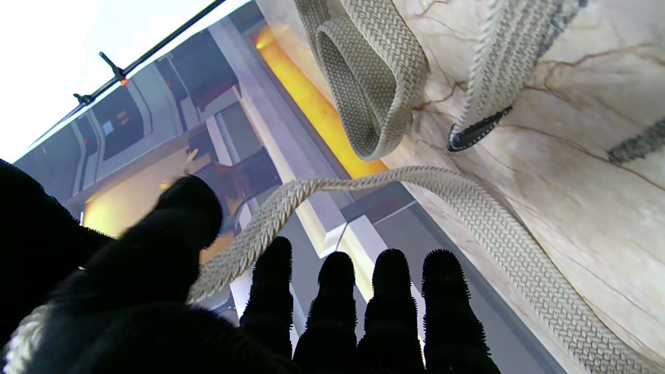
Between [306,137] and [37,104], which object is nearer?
[306,137]

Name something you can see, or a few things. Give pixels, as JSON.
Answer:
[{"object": "raised strap", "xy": [467, 208]}]

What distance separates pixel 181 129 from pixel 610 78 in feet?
2.58

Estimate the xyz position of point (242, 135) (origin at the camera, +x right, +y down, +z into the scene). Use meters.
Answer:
(-0.187, -0.138, 0.643)

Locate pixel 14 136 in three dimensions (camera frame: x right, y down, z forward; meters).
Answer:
(-0.957, -0.187, 0.858)

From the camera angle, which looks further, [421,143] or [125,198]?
[125,198]

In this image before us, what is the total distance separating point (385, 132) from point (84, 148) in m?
0.94

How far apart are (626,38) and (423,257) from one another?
35.5 cm

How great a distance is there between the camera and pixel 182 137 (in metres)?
0.70

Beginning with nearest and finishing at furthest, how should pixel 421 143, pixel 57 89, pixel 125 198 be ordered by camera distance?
pixel 421 143, pixel 125 198, pixel 57 89

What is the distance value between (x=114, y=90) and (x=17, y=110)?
275mm

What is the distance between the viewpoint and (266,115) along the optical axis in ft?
2.15

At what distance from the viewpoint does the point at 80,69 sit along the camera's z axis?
81.8 cm

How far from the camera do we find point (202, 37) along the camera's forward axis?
84.2 centimetres

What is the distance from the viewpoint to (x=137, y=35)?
81.4 centimetres

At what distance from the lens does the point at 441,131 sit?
24.6 cm

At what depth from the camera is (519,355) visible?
323 millimetres

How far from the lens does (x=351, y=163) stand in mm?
531
